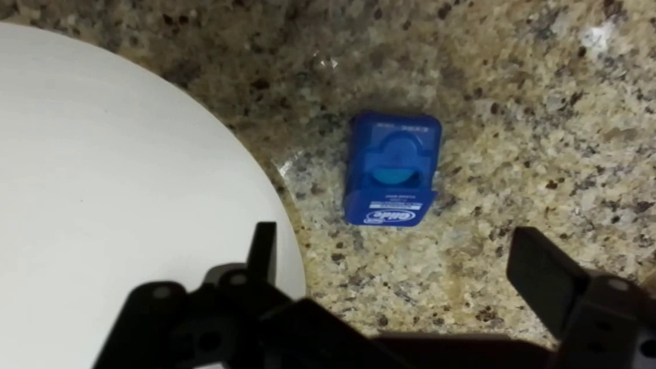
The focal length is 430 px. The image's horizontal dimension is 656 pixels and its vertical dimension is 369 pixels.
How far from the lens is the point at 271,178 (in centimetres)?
21.3

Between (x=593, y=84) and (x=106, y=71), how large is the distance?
0.231 meters

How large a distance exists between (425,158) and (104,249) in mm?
166

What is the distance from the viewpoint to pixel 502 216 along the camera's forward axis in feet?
0.787

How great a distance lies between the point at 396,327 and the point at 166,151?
16.5 cm

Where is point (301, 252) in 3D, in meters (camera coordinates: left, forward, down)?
(0.014, 0.230, 0.037)

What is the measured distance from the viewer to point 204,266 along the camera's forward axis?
0.749 feet

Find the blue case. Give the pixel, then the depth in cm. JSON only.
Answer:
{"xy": [392, 171], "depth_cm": 20.3}

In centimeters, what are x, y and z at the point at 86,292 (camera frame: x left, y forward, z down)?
(12.7, 22.3, 5.7)

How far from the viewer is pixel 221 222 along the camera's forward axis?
221 millimetres

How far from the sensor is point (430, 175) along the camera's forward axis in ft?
0.681

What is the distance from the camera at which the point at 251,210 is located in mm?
220

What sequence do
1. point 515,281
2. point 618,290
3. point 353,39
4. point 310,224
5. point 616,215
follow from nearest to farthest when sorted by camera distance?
point 618,290
point 515,281
point 353,39
point 310,224
point 616,215

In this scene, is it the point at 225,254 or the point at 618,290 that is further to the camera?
the point at 225,254

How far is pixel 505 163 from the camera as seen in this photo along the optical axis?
22.8cm

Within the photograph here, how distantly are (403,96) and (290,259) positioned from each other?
4.04 inches

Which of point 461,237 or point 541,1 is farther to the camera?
point 461,237

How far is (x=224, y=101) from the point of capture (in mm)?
196
